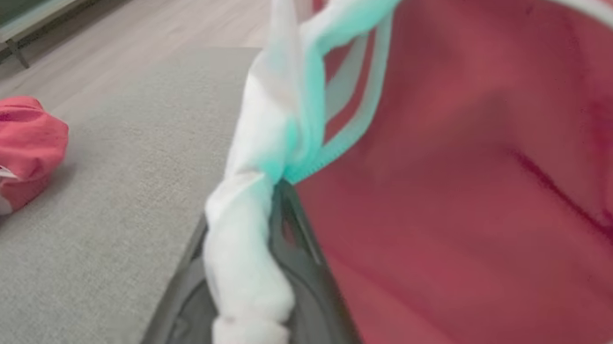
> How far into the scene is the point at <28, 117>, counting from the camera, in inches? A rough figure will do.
12
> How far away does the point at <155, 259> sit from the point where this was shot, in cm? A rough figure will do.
22
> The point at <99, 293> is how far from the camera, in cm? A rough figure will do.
22
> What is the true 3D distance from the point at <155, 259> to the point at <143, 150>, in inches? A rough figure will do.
5
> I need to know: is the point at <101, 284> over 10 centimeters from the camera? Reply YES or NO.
YES
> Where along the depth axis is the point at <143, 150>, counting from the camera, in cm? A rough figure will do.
31
